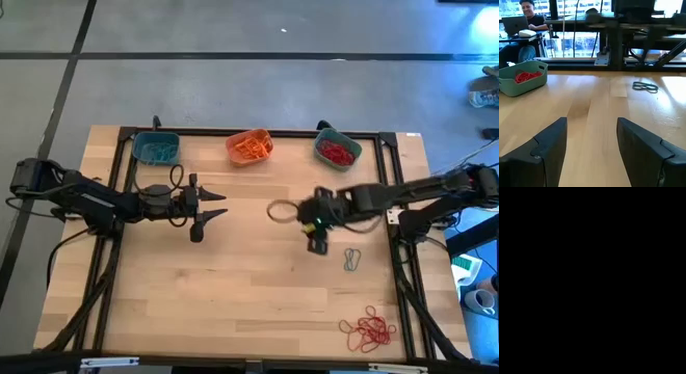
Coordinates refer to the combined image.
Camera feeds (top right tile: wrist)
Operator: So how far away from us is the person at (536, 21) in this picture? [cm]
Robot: Approx. 206.0 centimeters.
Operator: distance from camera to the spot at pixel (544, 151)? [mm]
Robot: Approx. 60 millimeters.
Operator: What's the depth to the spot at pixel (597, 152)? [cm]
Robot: Approx. 28.1 centimeters.
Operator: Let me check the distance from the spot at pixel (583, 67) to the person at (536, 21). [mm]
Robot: Approx. 1791 millimeters.
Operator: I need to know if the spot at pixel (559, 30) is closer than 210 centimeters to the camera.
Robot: Yep.
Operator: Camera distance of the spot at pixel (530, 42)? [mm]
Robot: Approx. 1995 millimeters.
